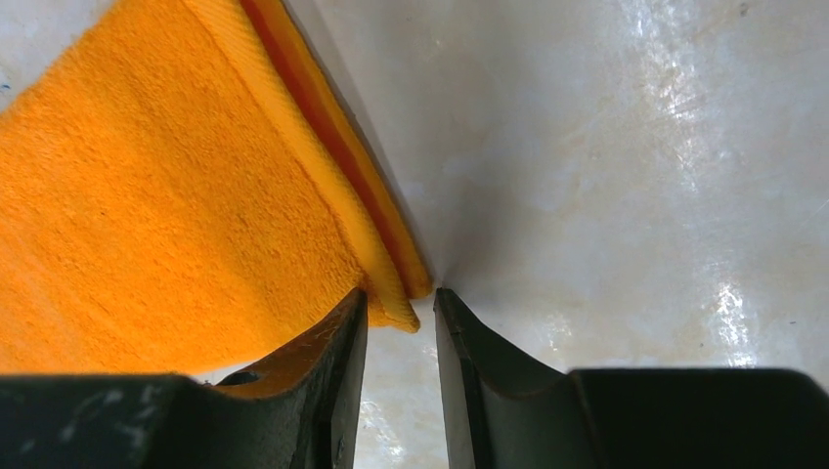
forward reach from the gripper tips to the orange towel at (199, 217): 2.4 cm
the orange towel offset left or right of the jaws: left: 7.4 cm
